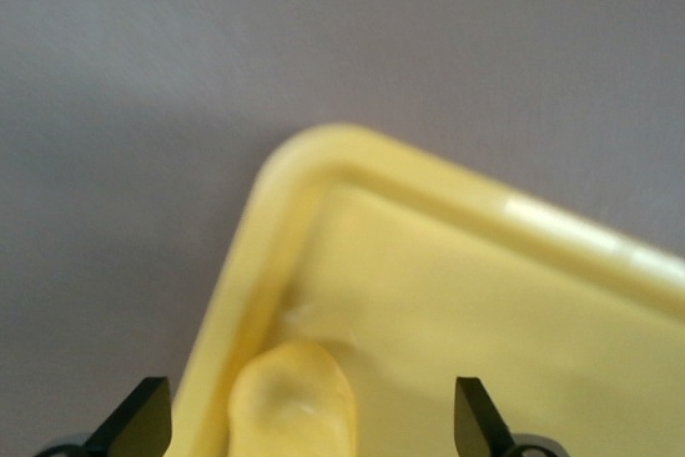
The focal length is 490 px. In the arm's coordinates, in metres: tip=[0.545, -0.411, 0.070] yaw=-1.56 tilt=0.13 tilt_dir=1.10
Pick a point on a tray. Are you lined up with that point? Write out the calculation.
Tray: at (540, 334)
Going straight down, the gripper lands at: (329, 374)
Error right in the image ≈ 0.093 m
Error up in the image ≈ 0.010 m
Image right, in the arm's axes = (cos(yaw), sin(yaw)) = (cos(-1.56), sin(-1.56)) = (0.011, -1.000)
Image up, in the arm's axes = (-sin(yaw), cos(yaw)) = (1.000, 0.011)
Move = error right × image right + error up × image up = 0.093 × (0.011, -1.000) + 0.010 × (1.000, 0.011) = (0.011, -0.093) m
Target = tip + move = (0.545, -0.411) + (0.011, -0.093) = (0.556, -0.504) m
Distance to move = √(0.011² + (-0.093)²) = 0.094 m
Lined up (within 0.02 m)? 0.094 ≥ 0.02, so no
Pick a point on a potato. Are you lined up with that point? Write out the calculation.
Potato: at (293, 433)
Going straight down, the gripper lands at: (329, 374)
Error right in the image ≈ -0.012 m
Error up in the image ≈ -0.019 m
Image right, in the arm's axes = (cos(yaw), sin(yaw)) = (cos(-1.56), sin(-1.56)) = (0.011, -1.000)
Image up, in the arm's axes = (-sin(yaw), cos(yaw)) = (1.000, 0.011)
Move = error right × image right + error up × image up = -0.012 × (0.011, -1.000) + (-0.019) × (1.000, 0.011) = (-0.019, 0.012) m
Target = tip + move = (0.545, -0.411) + (-0.019, 0.012) = (0.526, -0.399) m
Distance to move = √((-0.019)² + 0.012²) = 0.022 m
Lined up (within 0.02 m)? 0.022 ≥ 0.02, so no
